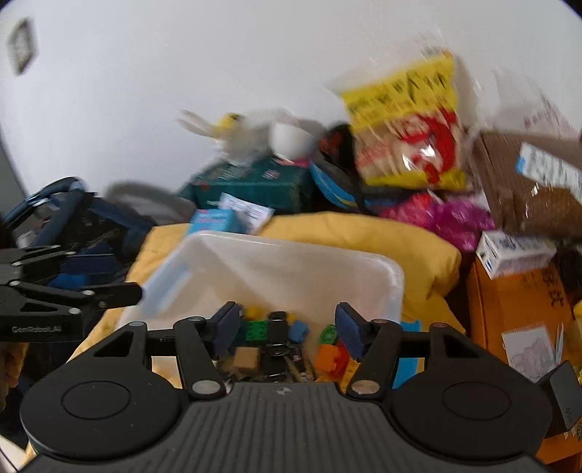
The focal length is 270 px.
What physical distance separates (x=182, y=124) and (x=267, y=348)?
39.8 cm

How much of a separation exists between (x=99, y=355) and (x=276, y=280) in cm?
29.6

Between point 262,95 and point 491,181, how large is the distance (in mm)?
534

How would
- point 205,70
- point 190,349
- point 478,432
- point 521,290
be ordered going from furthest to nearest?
1. point 205,70
2. point 521,290
3. point 190,349
4. point 478,432

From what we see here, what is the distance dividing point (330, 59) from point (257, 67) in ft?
0.58

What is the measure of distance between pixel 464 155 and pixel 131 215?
0.89 metres

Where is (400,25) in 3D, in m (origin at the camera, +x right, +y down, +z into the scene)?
(0.216, -0.431, 0.367)

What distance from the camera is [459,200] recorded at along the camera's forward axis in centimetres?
39.4

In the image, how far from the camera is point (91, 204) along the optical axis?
640 mm

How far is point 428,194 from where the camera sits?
422mm

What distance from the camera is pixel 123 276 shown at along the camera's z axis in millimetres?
804

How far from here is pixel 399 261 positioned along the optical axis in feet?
1.17

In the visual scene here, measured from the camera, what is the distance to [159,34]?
0.50 metres

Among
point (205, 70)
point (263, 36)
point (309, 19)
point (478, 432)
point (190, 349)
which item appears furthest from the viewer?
point (205, 70)

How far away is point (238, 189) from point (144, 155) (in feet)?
1.73

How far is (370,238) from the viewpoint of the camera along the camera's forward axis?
1.362 ft

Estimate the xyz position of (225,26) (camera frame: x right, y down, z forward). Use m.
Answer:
(-0.153, -0.518, 0.474)

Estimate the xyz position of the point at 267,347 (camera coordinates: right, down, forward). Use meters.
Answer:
(-0.030, 0.135, 0.342)

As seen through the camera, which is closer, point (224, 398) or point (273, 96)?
point (224, 398)

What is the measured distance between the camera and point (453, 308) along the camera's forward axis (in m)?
0.36

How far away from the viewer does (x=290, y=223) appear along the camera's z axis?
1.654 ft

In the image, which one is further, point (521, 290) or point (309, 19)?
point (309, 19)

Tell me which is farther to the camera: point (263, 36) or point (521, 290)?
point (263, 36)
